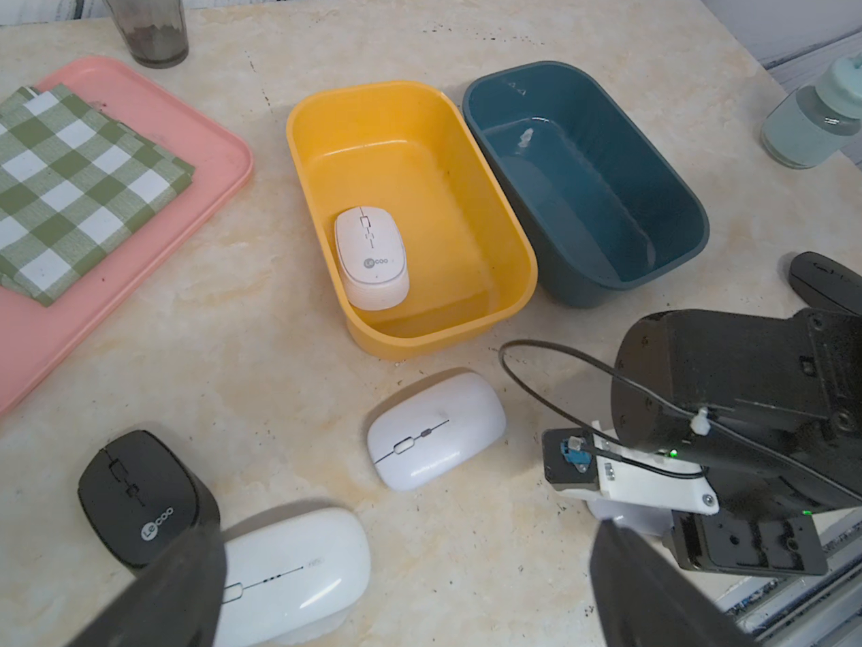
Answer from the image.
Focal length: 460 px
If objects are stored in an array ordered by image column, with index 0 at the left, which gets the last index: the glossy white mouse at (368, 239) or the black mouse at (141, 494)? Format: JSON Answer: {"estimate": "the glossy white mouse"}
With pixel rows counted downward from the top edge, which has the larger row number, the black mouse at (141, 494) or the glossy white mouse at (368, 239)? Format: JSON Answer: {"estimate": "the black mouse"}
Counting sideways only, which of the black mouse at (141, 494) or the glossy white mouse at (368, 239) sits farther from the left side of the frame? Format: JSON Answer: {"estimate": "the glossy white mouse"}
